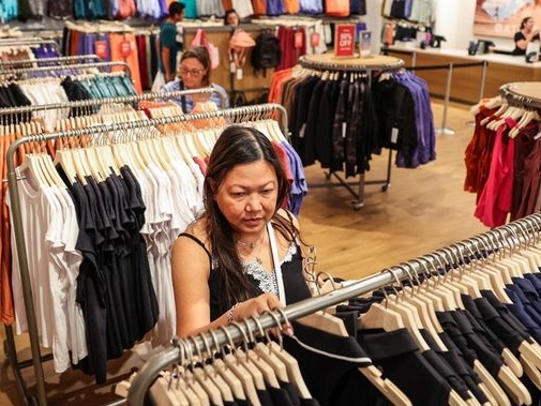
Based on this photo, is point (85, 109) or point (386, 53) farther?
point (386, 53)

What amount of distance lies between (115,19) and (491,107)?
8.72 m

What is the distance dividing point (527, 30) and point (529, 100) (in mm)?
7330

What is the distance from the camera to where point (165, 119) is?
2.63 meters

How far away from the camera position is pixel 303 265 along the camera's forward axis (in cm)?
215

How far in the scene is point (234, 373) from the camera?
3.97 ft

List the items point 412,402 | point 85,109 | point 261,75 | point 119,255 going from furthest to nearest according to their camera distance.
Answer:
point 261,75 > point 85,109 > point 119,255 > point 412,402

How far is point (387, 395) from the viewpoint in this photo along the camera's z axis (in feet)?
4.26

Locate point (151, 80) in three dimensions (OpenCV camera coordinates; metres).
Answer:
(-2.03, -2.08, 9.89)

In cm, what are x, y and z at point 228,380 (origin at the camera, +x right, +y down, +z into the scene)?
(-9, 36, 118)

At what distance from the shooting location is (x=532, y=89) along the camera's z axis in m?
3.76

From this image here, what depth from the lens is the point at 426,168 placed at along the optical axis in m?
7.07

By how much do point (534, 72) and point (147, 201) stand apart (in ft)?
28.0

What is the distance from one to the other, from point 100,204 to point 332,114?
333 cm

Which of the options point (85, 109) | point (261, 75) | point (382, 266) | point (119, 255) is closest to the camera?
point (119, 255)

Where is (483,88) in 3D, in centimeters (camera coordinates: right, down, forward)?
(364, -196, 1010)

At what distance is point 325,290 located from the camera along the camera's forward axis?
6.26 feet

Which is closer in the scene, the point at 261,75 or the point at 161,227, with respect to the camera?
the point at 161,227

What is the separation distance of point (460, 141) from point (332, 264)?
4.48 meters

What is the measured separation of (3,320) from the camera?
2679mm

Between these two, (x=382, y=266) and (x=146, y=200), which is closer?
(x=146, y=200)

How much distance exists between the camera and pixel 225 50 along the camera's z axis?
8.89 m

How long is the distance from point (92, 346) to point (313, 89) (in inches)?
140
